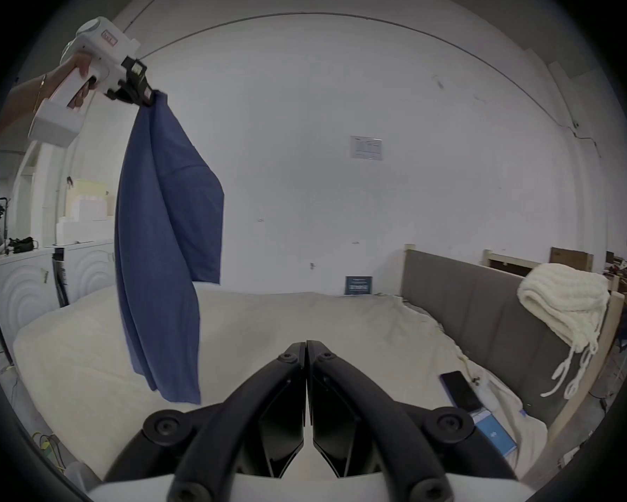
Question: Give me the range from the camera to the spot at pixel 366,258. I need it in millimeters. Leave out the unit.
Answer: 1260

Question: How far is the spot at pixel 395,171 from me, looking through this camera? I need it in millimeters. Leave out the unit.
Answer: 1202

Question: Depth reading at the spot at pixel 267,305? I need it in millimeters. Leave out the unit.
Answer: 1010

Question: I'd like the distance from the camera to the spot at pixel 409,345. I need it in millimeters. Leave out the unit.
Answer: 604

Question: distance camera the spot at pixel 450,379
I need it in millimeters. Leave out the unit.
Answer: 400

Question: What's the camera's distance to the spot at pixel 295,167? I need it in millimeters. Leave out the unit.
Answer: 1198

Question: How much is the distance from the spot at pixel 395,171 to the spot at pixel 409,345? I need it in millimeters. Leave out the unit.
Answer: 1074

